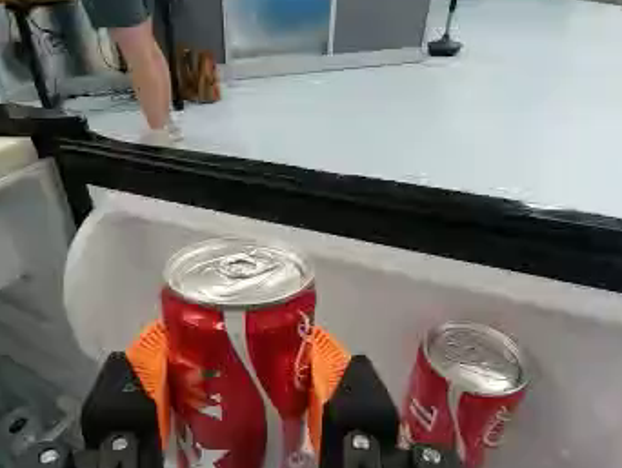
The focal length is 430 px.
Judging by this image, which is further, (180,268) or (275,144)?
(275,144)

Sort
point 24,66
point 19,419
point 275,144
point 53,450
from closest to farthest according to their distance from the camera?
point 53,450 < point 19,419 < point 275,144 < point 24,66

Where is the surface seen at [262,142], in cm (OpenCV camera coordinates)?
(-27.5, -50.5, 248.0)

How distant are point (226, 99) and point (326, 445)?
10.803ft

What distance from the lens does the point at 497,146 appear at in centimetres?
255.5

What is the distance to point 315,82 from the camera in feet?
11.786

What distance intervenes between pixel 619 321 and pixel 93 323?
1.046 ft

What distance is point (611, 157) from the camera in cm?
249.0

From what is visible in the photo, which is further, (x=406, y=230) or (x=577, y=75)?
(x=577, y=75)

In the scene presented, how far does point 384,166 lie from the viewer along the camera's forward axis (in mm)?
2295

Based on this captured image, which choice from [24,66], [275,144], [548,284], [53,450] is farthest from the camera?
[24,66]

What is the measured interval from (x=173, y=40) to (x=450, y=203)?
3.174 metres

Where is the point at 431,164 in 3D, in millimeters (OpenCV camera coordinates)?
(597, -339, 2339)

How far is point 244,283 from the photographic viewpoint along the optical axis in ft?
0.544

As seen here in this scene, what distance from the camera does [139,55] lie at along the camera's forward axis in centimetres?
218.2

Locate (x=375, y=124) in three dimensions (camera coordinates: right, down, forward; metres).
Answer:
(0.378, -0.651, 2.778)

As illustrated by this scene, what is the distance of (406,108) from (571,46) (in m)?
2.808

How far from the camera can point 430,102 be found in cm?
317.4

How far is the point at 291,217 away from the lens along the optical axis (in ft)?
0.911

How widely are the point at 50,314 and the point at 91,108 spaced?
3031 millimetres

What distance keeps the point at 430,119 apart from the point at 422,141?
1.213ft

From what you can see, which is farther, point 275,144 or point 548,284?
point 275,144

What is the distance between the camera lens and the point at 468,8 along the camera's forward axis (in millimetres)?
6974
